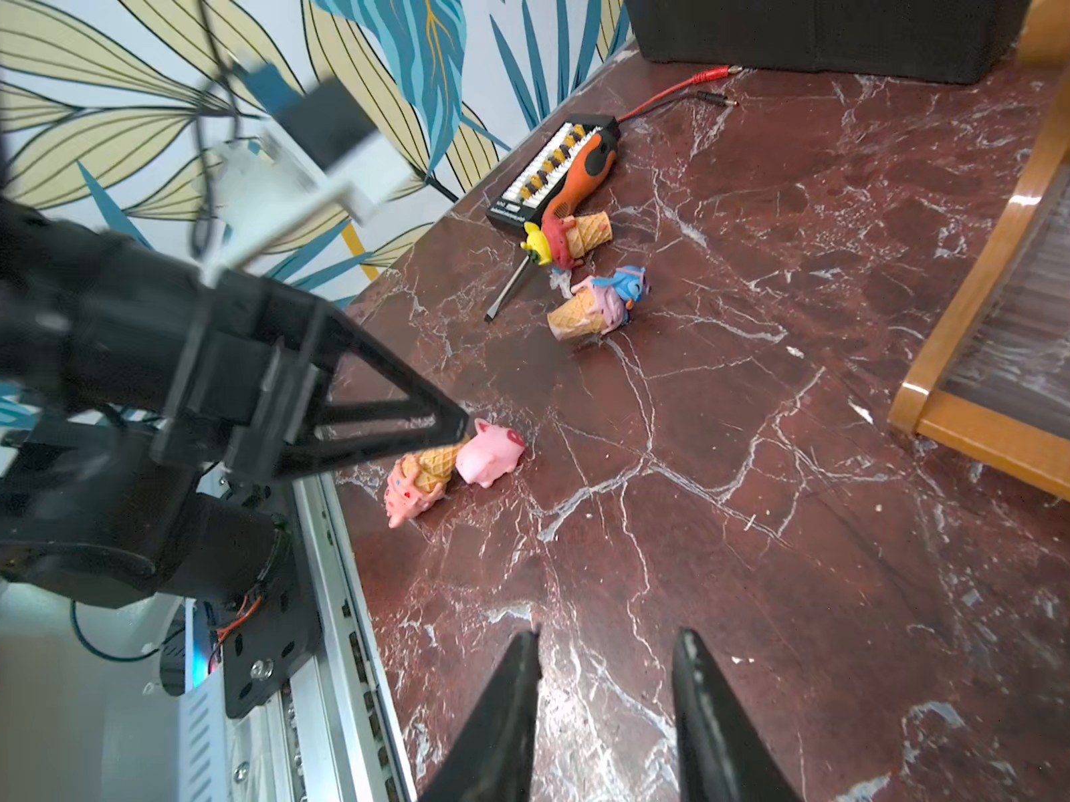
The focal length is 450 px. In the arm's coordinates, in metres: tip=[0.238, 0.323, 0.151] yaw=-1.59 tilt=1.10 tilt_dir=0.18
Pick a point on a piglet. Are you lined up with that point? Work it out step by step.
Piglet: at (490, 455)
Going straight down, the gripper lands at: (717, 693)
Offset right in the picture ~ -0.126 m
Offset up in the picture ~ 0.124 m
Picture right, in the arm's axes = (cos(yaw), sin(yaw)) = (cos(-1.59), sin(-1.59)) = (-0.019, -1.000)
Picture up, in the arm's axes = (-sin(yaw), cos(yaw)) = (1.000, -0.019)
Move = offset right * picture right + offset up * picture up = -0.126 * (-0.019, -1.000) + 0.124 * (1.000, -0.019) = (0.126, 0.124) m
Goal = tip + move = (0.238, 0.323) + (0.126, 0.124) = (0.364, 0.447) m
Length of the move = sqrt(0.126**2 + 0.124**2) = 0.177 m
Lined up (within 0.02 m)? 0.177 >= 0.02, so no
